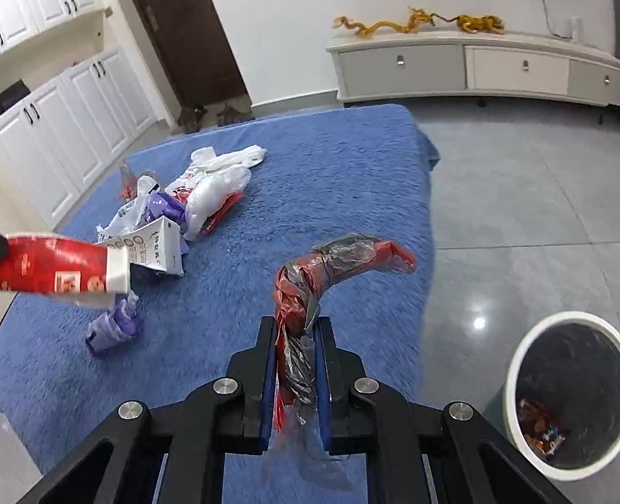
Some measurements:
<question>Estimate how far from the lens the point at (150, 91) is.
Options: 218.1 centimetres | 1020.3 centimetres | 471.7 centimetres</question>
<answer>218.1 centimetres</answer>
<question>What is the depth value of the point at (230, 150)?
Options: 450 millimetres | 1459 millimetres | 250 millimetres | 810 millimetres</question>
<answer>450 millimetres</answer>
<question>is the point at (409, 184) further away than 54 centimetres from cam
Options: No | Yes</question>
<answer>No</answer>
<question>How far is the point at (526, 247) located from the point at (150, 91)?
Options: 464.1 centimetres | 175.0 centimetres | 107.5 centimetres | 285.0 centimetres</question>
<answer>285.0 centimetres</answer>
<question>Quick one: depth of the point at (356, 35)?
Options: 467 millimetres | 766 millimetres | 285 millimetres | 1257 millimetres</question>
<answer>1257 millimetres</answer>
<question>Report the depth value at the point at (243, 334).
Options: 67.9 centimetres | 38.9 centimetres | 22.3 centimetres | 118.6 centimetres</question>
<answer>22.3 centimetres</answer>
